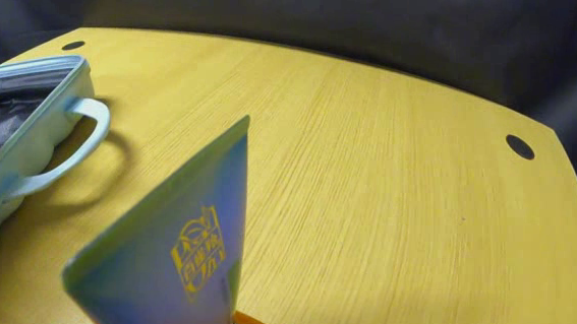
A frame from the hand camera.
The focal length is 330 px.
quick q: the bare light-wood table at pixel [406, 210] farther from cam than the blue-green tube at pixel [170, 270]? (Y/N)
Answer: Y
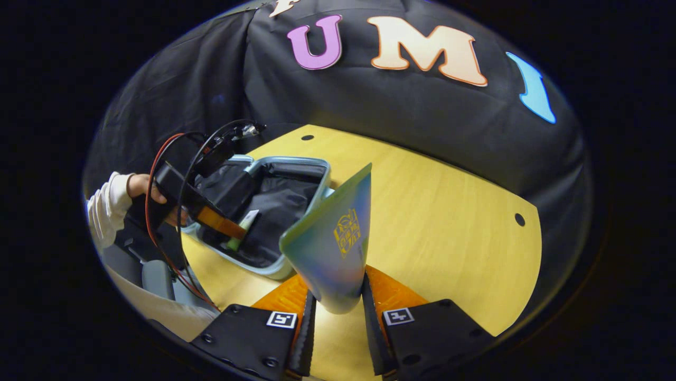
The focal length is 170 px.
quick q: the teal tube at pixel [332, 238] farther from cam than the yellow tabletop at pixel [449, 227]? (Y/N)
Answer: N
